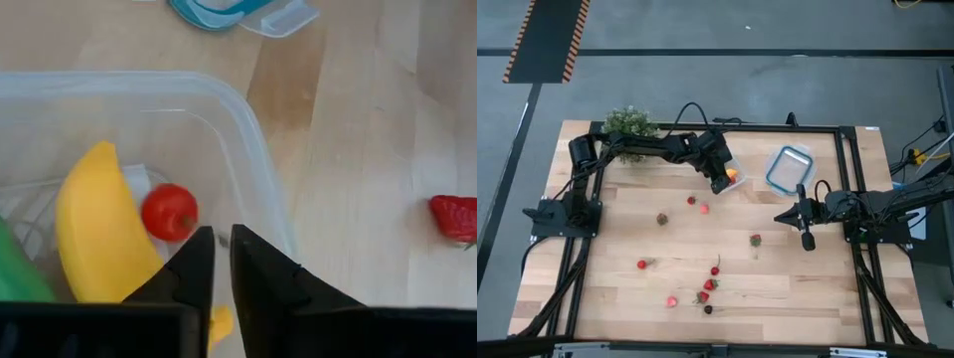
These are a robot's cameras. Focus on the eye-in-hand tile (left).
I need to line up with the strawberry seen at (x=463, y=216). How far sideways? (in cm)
Maybe 17.2 centimeters to the right.
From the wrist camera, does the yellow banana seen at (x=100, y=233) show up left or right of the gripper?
I'm going with left.
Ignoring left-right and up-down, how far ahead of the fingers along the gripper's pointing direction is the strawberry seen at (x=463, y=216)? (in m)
0.097 meters in the pointing direction.
